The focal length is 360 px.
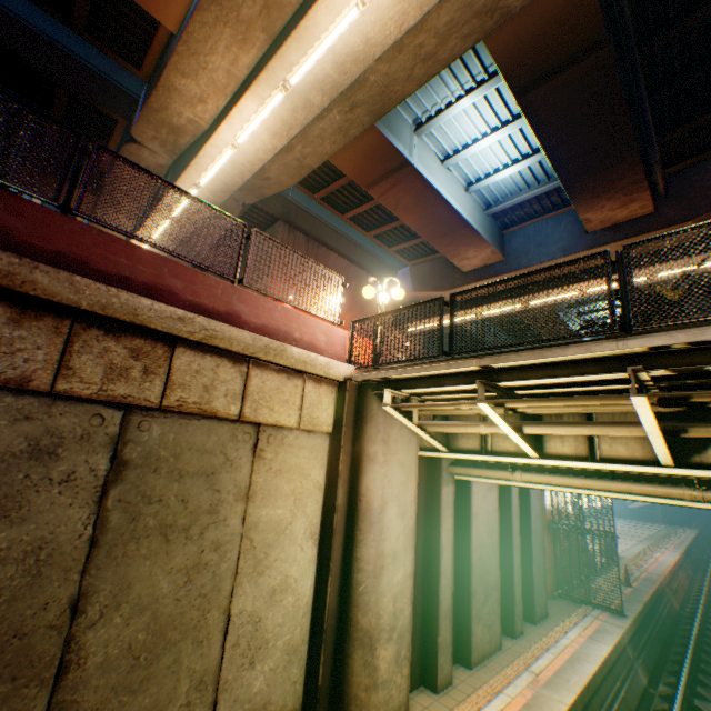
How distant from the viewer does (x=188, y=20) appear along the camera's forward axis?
7.72 metres

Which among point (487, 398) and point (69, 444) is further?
point (487, 398)

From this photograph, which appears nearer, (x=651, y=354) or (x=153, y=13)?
(x=651, y=354)

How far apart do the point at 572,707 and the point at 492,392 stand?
722 cm

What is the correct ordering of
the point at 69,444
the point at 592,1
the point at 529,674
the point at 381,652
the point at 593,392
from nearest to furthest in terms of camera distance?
the point at 69,444
the point at 593,392
the point at 381,652
the point at 592,1
the point at 529,674

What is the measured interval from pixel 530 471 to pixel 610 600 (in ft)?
31.4

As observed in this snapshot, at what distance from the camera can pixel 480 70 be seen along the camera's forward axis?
10203mm

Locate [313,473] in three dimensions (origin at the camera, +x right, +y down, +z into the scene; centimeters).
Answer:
(-79, 224, 673)

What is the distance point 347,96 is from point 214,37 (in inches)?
123

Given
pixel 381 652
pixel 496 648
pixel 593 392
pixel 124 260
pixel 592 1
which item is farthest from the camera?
pixel 496 648

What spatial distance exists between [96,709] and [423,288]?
18.6 meters

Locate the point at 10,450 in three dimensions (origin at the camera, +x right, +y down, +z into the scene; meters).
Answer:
(-3.78, 1.04, 3.90)

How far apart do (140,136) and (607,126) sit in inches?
557

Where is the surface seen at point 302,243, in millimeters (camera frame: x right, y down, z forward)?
(-2677, -5663, 18031)

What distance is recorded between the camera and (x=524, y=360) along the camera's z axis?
5.06 metres

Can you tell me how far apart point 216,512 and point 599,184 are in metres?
14.7

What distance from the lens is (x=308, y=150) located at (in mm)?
10586

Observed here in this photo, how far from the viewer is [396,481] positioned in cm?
712

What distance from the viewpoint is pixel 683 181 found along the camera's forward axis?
1243cm

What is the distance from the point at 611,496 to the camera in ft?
21.8

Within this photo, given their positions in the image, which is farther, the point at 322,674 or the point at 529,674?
the point at 529,674

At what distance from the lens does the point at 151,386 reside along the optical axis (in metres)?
4.93

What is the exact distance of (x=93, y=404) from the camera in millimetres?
4477
